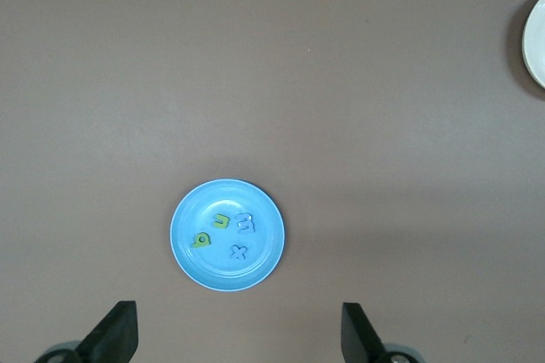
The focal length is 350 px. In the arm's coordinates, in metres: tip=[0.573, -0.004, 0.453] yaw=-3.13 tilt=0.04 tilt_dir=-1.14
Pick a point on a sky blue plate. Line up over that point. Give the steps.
Sky blue plate: pixel (260, 198)
Spot straight below the gripper: (259, 212)
Error right in the image ≈ 0.002 m
Error up in the image ≈ 0.025 m
Image right, in the arm's axes = (cos(yaw), sin(yaw)) = (cos(-3.13), sin(-3.13)) = (-1.000, -0.012)
Image up, in the arm's axes = (-sin(yaw), cos(yaw)) = (0.012, -1.000)
Move = error right × image right + error up × image up = 0.002 × (-1.000, -0.012) + 0.025 × (0.012, -1.000) = (-0.002, -0.025) m
Target = tip + move = (0.573, -0.004) + (-0.002, -0.025) = (0.571, -0.029) m
Length of the move = √((-0.002)² + (-0.025)²) = 0.025 m
Lined up before moving (within 0.02 m)? 0.025 ≥ 0.02, so no
